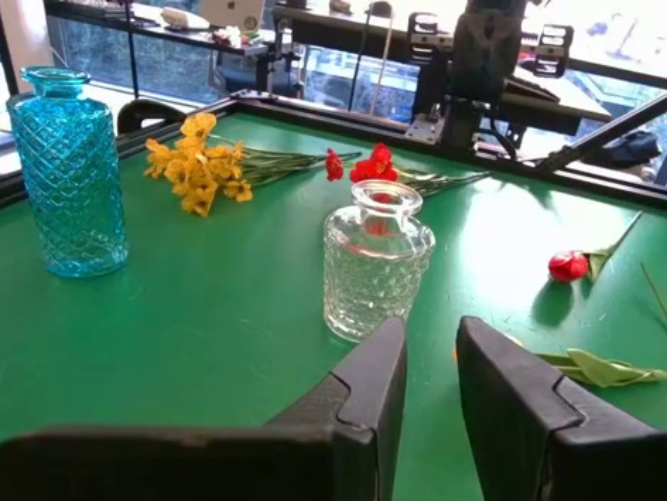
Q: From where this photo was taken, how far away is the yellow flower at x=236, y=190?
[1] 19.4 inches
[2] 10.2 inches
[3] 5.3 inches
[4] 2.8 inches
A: 1
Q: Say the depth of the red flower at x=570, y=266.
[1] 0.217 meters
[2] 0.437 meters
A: 2
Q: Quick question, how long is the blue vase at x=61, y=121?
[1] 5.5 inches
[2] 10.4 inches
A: 1
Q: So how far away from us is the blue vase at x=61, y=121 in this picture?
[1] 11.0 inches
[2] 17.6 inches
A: 1
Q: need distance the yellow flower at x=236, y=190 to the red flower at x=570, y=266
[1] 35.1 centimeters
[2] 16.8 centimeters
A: 1
